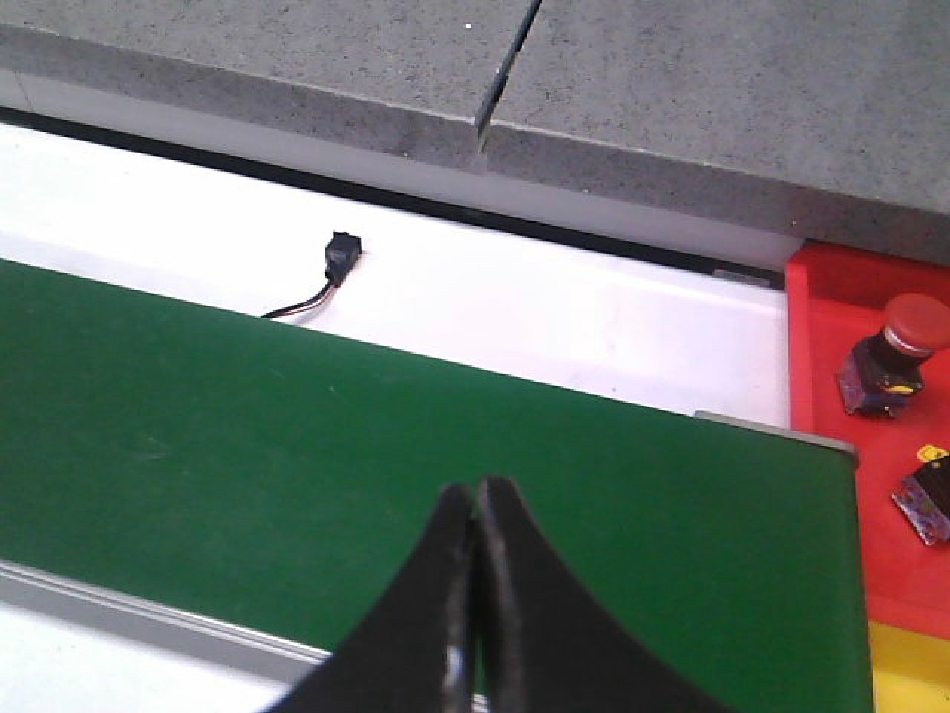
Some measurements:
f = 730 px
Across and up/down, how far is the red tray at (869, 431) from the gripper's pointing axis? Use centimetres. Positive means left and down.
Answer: [-23.0, 13.3]
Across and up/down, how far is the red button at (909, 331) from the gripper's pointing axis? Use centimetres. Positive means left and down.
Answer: [-22.7, 6.2]
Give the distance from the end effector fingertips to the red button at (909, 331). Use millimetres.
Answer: 358
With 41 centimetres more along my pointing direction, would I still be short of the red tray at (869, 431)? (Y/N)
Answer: N
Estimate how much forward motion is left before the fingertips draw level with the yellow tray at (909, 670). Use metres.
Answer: 0.175
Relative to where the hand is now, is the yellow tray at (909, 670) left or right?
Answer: right
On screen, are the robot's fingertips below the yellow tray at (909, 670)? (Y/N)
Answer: N
